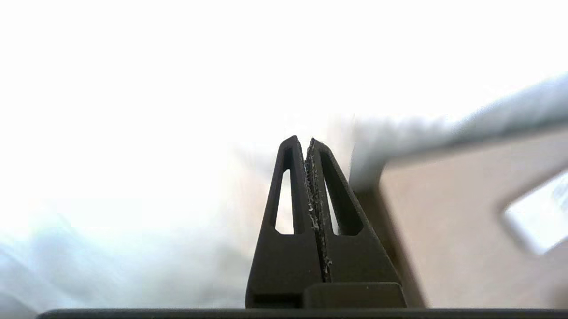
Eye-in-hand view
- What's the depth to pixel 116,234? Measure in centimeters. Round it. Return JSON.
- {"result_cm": 24}
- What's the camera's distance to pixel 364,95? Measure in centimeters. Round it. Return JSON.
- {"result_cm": 30}
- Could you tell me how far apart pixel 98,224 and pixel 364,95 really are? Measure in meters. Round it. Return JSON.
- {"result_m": 0.27}
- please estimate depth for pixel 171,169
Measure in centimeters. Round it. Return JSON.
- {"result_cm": 23}
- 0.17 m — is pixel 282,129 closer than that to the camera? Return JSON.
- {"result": false}
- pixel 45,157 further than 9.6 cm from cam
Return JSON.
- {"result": true}
